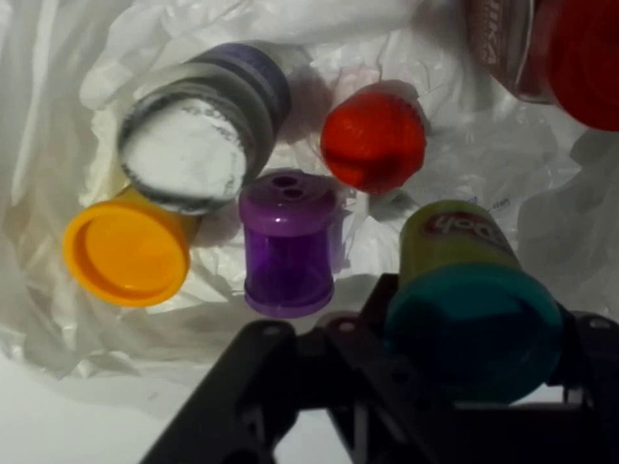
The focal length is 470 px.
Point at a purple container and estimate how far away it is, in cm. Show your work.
Position in the image: (287, 200)
Edge pixels: (245, 244), (330, 244)
Size in the image = 330 - 245 = 85 px
Actual size ≈ 3.9 cm
Distance from the camera = focal length · actual size / size in the image = 470 · 3.9 / 85 = 21.6 cm
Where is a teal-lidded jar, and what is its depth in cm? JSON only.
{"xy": [474, 314], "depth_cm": 12.5}
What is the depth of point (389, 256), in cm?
25.9
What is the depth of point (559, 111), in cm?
22.4
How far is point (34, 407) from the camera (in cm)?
33.2
